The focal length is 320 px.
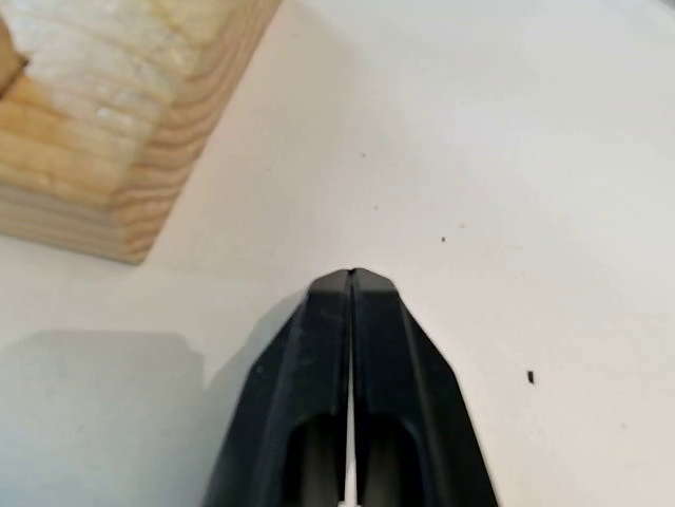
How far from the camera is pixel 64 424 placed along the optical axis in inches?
2.86

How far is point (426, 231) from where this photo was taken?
10.9 cm

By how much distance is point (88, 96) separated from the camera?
0.07 metres

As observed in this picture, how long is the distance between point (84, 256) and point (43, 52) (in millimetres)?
51

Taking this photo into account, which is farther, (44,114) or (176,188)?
(176,188)

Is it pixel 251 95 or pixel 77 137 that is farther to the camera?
pixel 251 95

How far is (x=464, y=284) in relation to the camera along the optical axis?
0.10 meters

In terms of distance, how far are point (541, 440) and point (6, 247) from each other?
152mm

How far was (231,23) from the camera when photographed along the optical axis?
9.8 cm

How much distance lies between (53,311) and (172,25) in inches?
3.18

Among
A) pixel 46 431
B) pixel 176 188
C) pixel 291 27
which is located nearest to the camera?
pixel 46 431

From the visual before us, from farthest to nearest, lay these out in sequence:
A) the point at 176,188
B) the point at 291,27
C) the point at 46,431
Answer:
the point at 291,27, the point at 176,188, the point at 46,431

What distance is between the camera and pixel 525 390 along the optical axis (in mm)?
93

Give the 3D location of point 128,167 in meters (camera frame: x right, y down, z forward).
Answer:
(-0.048, -0.023, 0.072)

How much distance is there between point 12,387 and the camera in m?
0.07

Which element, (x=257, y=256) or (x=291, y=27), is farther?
(x=291, y=27)

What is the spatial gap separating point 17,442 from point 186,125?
0.09m

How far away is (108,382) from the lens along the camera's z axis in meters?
0.08

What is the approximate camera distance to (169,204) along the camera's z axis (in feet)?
0.31

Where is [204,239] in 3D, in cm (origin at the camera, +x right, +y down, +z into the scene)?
(-4.1, -0.9, 9.4)

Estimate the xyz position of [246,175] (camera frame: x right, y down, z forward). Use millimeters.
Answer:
(-31, -30, 105)

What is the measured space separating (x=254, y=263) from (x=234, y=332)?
0.067 ft

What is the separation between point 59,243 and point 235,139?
5.9cm
